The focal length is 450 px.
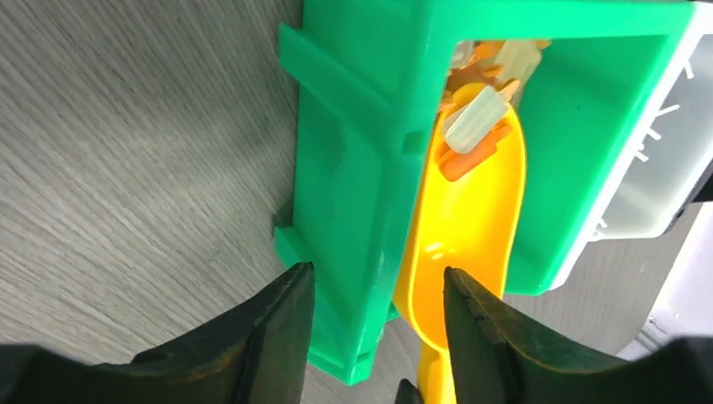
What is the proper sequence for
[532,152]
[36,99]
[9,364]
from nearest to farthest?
[9,364], [36,99], [532,152]

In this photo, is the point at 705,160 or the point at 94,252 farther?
the point at 705,160

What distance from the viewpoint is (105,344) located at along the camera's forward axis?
7.83 inches

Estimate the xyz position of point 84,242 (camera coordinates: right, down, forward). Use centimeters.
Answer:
(-9.9, 1.5, 16.8)

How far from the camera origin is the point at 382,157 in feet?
0.388

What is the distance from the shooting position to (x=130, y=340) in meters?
0.205

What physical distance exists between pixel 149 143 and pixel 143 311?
0.269 feet

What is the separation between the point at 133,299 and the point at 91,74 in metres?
0.097

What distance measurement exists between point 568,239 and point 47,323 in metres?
0.228

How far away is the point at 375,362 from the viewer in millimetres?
342

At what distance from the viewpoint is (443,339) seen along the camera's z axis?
0.206m

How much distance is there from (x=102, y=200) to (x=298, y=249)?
7.5cm

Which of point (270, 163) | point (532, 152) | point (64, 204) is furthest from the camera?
point (532, 152)

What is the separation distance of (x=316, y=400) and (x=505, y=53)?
27.2 cm

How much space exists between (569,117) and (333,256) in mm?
126

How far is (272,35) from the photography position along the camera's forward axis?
0.161 meters

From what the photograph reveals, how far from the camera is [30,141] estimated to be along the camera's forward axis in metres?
0.141

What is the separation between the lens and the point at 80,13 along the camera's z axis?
13.0 centimetres

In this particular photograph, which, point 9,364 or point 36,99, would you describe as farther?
point 36,99

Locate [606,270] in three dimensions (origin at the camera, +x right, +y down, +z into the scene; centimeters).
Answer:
(31.0, 8.5, 53.0)

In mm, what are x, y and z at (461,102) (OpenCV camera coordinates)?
(40, -38, 170)

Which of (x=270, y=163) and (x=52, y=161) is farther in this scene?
(x=270, y=163)

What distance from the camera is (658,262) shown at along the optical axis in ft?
2.139
